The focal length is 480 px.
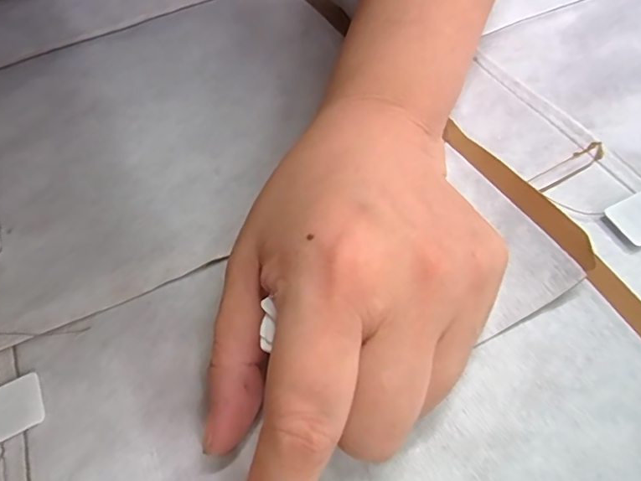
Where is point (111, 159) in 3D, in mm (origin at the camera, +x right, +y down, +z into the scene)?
(-100, -39, 229)

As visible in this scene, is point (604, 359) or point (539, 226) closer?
point (604, 359)

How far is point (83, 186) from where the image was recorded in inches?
8.71

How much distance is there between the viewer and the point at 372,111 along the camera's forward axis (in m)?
0.17

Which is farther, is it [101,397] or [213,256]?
[213,256]

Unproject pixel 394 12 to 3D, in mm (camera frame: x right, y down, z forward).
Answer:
(28, -85, 181)

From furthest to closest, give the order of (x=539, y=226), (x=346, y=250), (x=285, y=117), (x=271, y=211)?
(x=285, y=117)
(x=539, y=226)
(x=271, y=211)
(x=346, y=250)

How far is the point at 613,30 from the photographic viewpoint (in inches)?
10.43

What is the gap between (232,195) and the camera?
8.18 inches

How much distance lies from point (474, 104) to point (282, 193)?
0.13m

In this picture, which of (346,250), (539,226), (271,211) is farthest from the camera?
(539,226)

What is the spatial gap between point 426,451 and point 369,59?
5.38 inches

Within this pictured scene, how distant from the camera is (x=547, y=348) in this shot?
0.17 m

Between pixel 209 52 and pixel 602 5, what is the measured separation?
0.23m

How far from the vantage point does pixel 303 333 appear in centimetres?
12.0

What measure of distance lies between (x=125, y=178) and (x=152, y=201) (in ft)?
0.07

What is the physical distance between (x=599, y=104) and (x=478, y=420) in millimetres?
161

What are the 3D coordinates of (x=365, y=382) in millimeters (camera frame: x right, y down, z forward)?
(11, 36, 123)

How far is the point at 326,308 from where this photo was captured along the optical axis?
121mm

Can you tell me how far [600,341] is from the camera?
16.6 centimetres

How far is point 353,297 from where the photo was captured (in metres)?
0.12

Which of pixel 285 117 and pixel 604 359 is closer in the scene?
pixel 604 359

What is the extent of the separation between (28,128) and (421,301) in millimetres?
223
